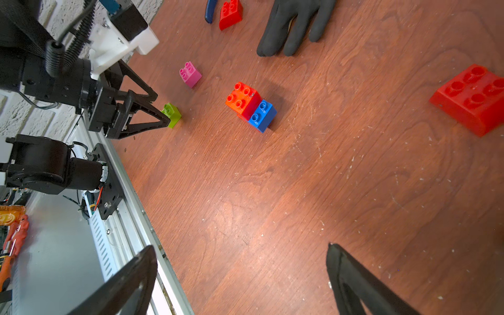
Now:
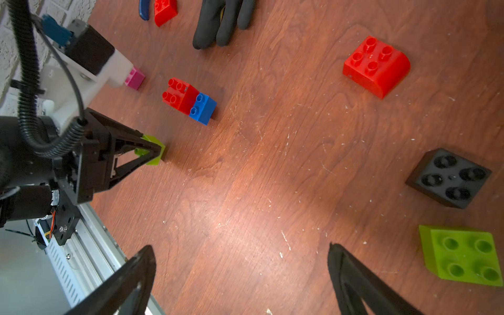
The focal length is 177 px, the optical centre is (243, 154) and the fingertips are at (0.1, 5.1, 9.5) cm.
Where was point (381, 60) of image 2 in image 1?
[487, 93]
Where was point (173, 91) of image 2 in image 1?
[239, 96]
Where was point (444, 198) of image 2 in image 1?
out of view
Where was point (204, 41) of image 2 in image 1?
[270, 49]
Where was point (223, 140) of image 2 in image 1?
[276, 150]
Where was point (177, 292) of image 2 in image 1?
[208, 294]
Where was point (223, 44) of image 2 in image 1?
[289, 54]
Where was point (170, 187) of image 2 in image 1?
[214, 187]
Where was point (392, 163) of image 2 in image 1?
[487, 213]
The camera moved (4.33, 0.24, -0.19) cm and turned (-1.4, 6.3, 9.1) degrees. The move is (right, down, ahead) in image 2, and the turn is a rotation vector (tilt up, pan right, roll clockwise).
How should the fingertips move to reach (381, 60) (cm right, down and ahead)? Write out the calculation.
Same point in image 1: (487, 93)
Lens distortion: small
With the camera's turn undone = (487, 93) rotated by (1.4, -6.3, -9.1) degrees = (429, 64)
Disparity in x = 429 - 381 = 48 px
Pixels from centre = 429 - 243 = 186 px
Depth = (focal length * move right - pixels from centre * move ahead) / disparity = (177 * 4.33 - 186 * (-0.19)) / 48 = (766.41 - (-35.34)) / 48 = 801.75 / 48 = 16.7 cm
Right of the camera ≈ 13.1 cm
Down from the camera ≈ -8.3 cm
From the fingertips = (right, down, depth) - fingertips = (13.1, -8.3, 16.7) - (0.1, 5.1, 9.5) = (13.0, -13.4, 7.2) cm
Between the fingers? no
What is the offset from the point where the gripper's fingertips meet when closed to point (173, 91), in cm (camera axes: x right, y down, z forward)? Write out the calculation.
Same point in image 1: (239, 96)
Lens distortion: small
With the camera's turn undone = (239, 96) rotated by (1.4, -6.3, -9.1) degrees = (210, 93)
Disparity in x = 210 - 173 = 37 px
Pixels from centre = 210 - 243 = -33 px
Depth = (focal length * move right - pixels from centre * move ahead) / disparity = (177 * 4.33 - (-33) * (-0.19)) / 37 = (766.41 - 6.27) / 37 = 760.14 / 37 = 20.5 cm
Right of the camera ≈ -8.1 cm
Down from the camera ≈ -6.8 cm
From the fingertips = (right, down, depth) - fingertips = (-8.1, -6.8, 20.5) - (0.1, 5.1, 9.5) = (-8.2, -11.9, 11.0) cm
Between the fingers? no
